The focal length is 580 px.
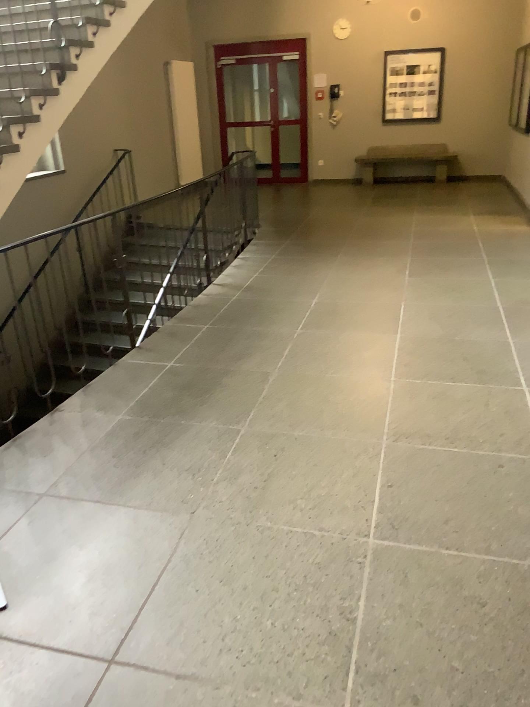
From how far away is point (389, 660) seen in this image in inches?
66.4

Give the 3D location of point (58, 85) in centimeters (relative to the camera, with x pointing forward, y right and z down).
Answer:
(417, -147, -185)

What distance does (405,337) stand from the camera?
3.92 m

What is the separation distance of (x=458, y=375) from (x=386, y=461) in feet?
3.30

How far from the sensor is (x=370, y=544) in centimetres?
212

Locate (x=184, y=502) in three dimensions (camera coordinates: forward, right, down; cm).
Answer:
(241, -32, 65)

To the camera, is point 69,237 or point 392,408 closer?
point 392,408

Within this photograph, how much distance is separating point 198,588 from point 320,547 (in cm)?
46

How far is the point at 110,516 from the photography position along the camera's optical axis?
2336 mm

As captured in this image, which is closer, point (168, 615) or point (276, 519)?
point (168, 615)

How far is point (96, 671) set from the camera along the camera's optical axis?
1.69 meters

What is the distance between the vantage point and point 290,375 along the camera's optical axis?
344 centimetres

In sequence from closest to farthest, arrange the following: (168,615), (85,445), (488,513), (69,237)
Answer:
(168,615), (488,513), (85,445), (69,237)

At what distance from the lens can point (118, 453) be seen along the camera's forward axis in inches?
109

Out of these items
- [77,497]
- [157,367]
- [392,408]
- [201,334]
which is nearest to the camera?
[77,497]

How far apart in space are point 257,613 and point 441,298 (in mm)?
3361

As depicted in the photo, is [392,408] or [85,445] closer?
[85,445]

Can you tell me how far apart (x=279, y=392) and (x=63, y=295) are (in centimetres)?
136

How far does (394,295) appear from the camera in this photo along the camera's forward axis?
474cm

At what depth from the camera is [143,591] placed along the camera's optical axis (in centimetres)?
197

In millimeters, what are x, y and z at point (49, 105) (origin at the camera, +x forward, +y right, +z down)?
(4102, -1502, -1688)

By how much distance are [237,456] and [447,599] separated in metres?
1.14

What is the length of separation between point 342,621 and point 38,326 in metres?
2.18
